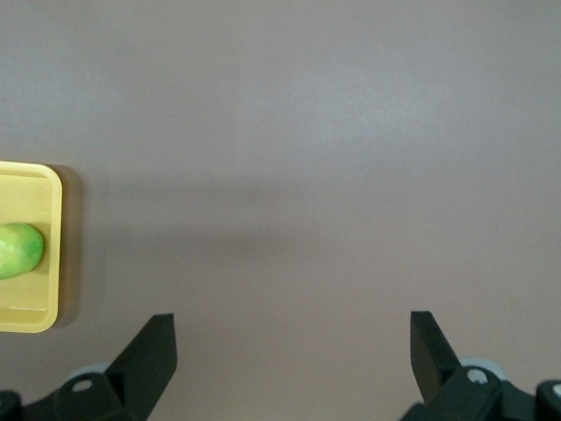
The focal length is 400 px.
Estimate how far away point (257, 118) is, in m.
0.631
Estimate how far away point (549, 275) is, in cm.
67.2
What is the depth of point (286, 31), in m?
0.621
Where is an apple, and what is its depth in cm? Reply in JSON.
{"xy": [12, 248], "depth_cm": 56.5}
